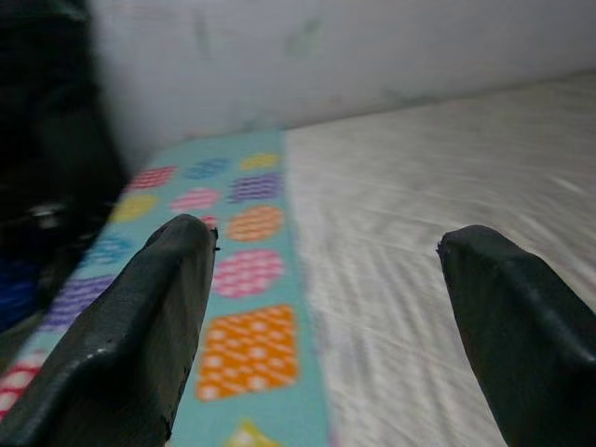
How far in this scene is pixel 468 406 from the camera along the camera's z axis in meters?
0.42

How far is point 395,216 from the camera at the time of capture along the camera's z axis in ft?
2.49

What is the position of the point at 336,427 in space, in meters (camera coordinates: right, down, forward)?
(0.040, 0.236, 0.425)

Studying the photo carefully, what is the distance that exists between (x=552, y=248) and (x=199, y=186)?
79.6 cm

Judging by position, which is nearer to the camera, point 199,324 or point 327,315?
point 199,324

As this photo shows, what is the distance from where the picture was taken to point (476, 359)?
8.8 centimetres

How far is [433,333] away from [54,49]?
1.09 m

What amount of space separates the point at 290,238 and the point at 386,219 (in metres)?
0.20

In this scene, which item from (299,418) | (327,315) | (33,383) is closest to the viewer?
(33,383)

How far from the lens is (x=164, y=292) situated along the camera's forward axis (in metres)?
0.07

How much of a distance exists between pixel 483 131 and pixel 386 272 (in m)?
0.63

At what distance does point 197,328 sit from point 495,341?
67 mm

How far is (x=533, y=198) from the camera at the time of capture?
2.412 ft

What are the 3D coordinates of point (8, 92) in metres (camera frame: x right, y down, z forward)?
(-0.692, -0.297, 0.893)

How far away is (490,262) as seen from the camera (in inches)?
3.12

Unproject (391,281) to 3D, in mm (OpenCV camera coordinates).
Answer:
(145, 101, 606)

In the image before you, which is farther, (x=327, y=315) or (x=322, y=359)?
(x=327, y=315)

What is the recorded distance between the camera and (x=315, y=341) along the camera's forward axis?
529 millimetres

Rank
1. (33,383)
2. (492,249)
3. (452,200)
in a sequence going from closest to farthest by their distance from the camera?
(33,383), (492,249), (452,200)

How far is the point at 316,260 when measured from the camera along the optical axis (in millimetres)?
684

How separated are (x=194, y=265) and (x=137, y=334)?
0.03m

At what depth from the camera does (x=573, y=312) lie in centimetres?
6.3

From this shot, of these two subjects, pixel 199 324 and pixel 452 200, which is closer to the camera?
pixel 199 324
